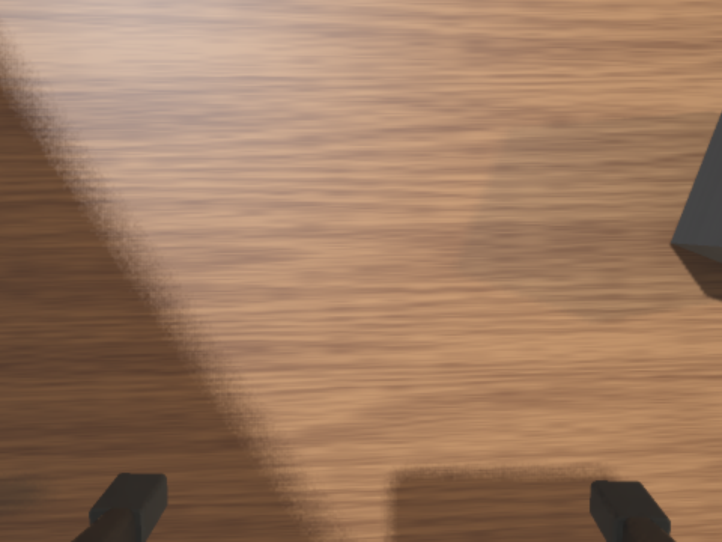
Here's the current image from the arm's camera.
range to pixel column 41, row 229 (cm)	21.5
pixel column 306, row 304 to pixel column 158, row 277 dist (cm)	4.2
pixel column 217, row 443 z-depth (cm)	22.4
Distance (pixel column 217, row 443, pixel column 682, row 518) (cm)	14.3
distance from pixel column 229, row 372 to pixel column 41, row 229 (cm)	6.6
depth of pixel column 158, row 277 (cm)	21.9
